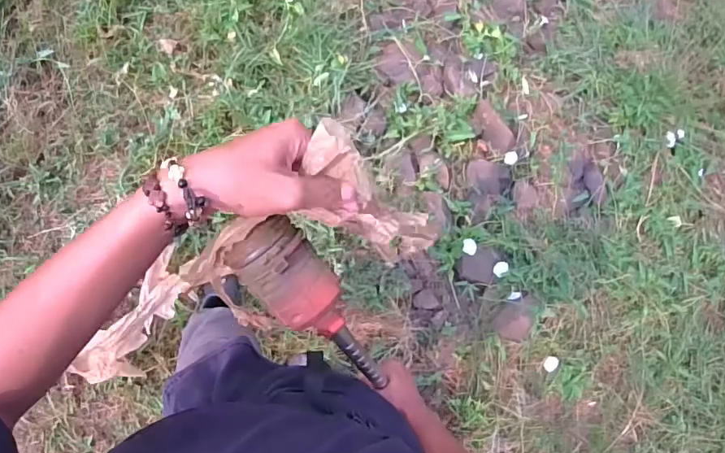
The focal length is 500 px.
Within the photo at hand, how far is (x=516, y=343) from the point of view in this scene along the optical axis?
1.47 metres

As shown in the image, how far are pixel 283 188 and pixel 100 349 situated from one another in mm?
989

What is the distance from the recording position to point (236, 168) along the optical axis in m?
0.32

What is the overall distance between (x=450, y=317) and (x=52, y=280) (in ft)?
4.40

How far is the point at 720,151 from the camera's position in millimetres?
1787

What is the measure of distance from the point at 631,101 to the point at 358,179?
5.801ft

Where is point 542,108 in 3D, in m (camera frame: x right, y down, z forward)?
(0.664, -0.422, 1.702)

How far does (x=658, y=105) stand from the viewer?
1.75 m

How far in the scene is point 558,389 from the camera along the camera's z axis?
143.8cm

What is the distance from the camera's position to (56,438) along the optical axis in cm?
111.0

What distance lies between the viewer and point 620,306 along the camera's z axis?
4.993ft

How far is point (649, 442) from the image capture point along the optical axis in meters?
1.35

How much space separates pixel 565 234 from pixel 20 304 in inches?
60.86

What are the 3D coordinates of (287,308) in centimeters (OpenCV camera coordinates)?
(-5.9, 6.5, 39.0)

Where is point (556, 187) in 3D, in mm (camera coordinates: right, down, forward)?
(676, -135, 1644)

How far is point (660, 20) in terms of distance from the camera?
5.771ft
